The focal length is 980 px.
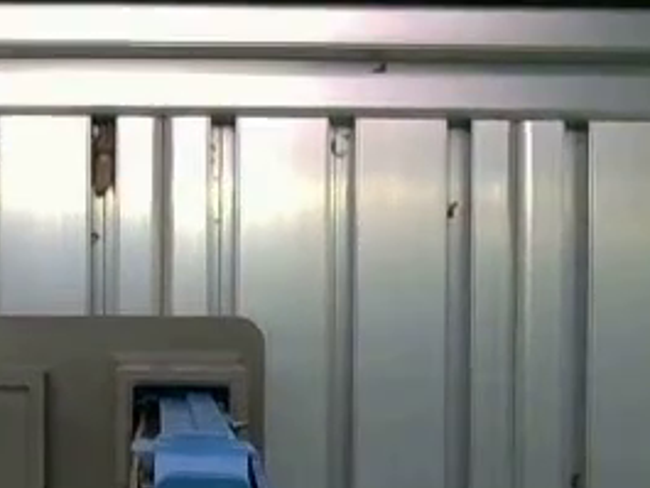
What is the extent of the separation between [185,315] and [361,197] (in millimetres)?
72

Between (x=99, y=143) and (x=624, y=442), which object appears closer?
(x=99, y=143)

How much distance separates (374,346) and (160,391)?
0.08m

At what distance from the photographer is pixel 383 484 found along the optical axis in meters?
0.33

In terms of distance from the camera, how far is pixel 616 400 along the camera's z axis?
34.8 cm

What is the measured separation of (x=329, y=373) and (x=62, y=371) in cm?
9.0

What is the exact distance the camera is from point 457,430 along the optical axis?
340 mm

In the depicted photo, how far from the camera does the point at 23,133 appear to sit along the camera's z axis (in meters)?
0.32

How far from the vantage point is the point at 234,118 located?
332 mm

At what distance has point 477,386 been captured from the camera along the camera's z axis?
34.1 cm

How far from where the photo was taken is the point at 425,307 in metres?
0.34

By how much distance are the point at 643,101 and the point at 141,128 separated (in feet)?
0.56

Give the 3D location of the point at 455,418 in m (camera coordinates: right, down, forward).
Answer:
(0.043, 0.059, 0.340)

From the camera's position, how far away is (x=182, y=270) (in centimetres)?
32.5

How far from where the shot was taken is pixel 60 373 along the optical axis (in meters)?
0.30

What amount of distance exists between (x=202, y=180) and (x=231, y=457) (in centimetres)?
17.5

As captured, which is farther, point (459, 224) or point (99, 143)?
point (459, 224)

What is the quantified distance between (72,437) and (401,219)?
132 mm

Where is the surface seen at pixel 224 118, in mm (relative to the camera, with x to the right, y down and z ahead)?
(-35, -42, 332)

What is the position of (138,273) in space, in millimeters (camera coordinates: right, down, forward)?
(-62, 10, 322)
